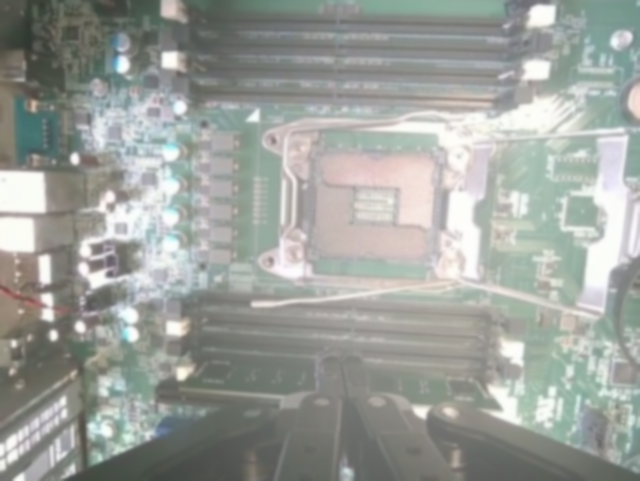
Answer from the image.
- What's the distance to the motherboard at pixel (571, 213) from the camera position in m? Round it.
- The depth is 0.19m.
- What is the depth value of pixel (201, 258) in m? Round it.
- Somewhere near 0.20m.
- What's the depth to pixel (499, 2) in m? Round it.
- 0.18m or so.
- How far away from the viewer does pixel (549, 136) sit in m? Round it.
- Looks like 0.19m.
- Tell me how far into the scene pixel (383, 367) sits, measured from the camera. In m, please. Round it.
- Somewhere near 0.20m.
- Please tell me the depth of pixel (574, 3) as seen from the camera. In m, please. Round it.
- Pixel (574, 3) sits about 0.18m away.
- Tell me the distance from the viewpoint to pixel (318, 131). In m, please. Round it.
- About 0.19m from the camera.
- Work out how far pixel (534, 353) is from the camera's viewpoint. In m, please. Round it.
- It's 0.20m away.
